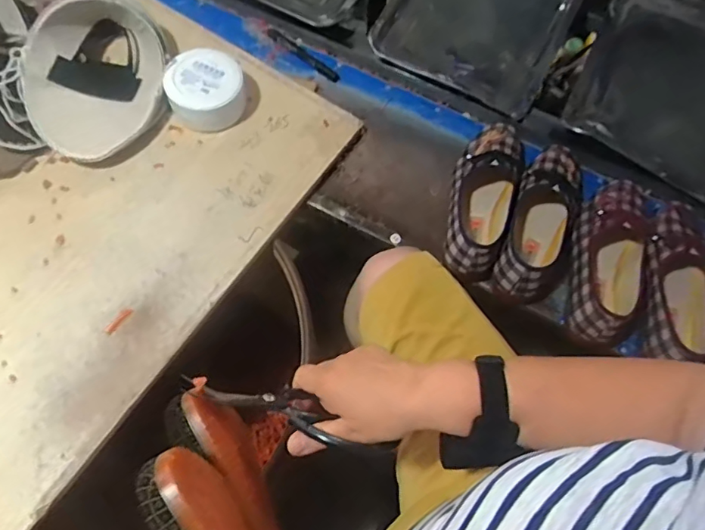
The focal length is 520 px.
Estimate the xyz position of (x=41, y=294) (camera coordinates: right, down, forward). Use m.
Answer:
(-0.370, 0.035, 0.616)

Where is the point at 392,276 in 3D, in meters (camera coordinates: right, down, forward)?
(0.046, 0.013, 0.596)

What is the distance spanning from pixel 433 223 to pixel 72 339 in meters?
0.469

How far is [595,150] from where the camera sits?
75.2 centimetres

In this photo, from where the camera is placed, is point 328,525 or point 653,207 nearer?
point 653,207

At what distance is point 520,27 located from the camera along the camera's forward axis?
2.918 feet

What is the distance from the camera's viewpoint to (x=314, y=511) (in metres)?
1.104

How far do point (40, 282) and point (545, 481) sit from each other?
59.1 centimetres

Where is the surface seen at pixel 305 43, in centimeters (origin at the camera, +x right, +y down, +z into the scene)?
(-7.6, -35.6, 83.4)

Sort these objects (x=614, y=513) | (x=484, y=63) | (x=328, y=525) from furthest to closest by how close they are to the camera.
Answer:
1. (x=328, y=525)
2. (x=484, y=63)
3. (x=614, y=513)

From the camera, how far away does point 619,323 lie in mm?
593

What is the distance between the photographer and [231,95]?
697 mm

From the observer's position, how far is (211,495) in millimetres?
355

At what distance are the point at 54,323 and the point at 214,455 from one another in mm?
324

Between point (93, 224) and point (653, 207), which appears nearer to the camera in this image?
point (93, 224)

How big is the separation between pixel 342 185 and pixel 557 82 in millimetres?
1293

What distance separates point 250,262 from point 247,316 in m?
0.423

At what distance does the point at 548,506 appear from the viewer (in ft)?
0.967

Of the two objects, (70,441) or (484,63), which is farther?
(484,63)

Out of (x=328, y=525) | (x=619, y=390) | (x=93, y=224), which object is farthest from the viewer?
(x=328, y=525)

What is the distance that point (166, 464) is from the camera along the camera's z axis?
33.9cm

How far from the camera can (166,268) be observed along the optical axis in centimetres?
64.0

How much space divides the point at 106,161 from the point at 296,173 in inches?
10.03
